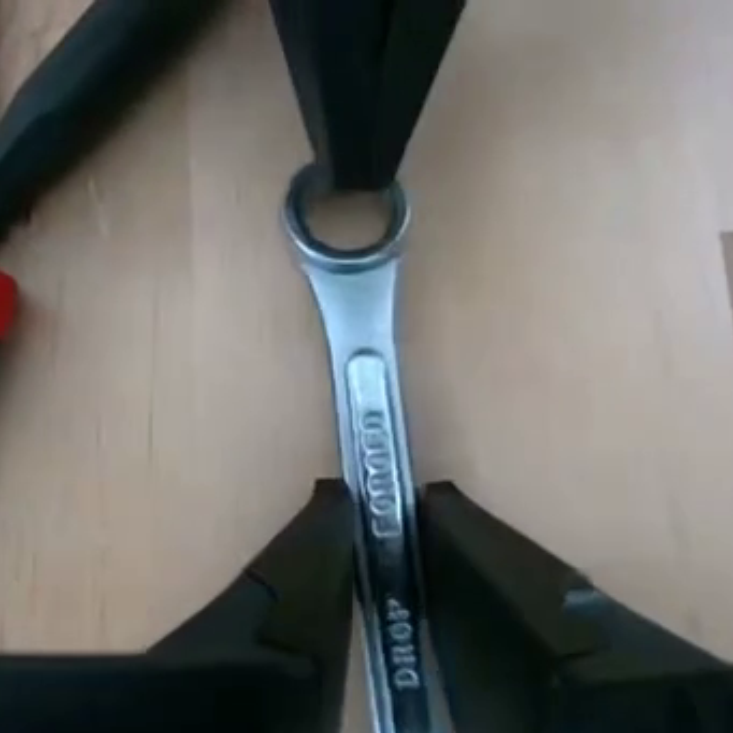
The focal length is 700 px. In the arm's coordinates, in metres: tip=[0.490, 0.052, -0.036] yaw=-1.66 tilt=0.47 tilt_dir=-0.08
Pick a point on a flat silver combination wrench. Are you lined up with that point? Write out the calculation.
Flat silver combination wrench: at (366, 409)
Going straight down, the gripper lands at: (388, 508)
Gap right in the picture ≈ -0.004 m
Gap up in the picture ≈ 0.015 m
Picture right, in the arm's axes = (cos(yaw), sin(yaw)) = (cos(-1.66), sin(-1.66)) = (-0.089, -0.996)
Picture up, in the arm's axes = (-sin(yaw), cos(yaw)) = (0.996, -0.089)
Move = gap right × picture right + gap up × picture up = -0.004 × (-0.089, -0.996) + 0.015 × (0.996, -0.089) = (0.015, 0.003) m
Goal = tip + move = (0.490, 0.052) + (0.015, 0.003) = (0.505, 0.055) m
Length of the move = √(0.015² + 0.003²) = 0.015 m
Lined up (within 0.02 m)? 0.015 < 0.02, so yes
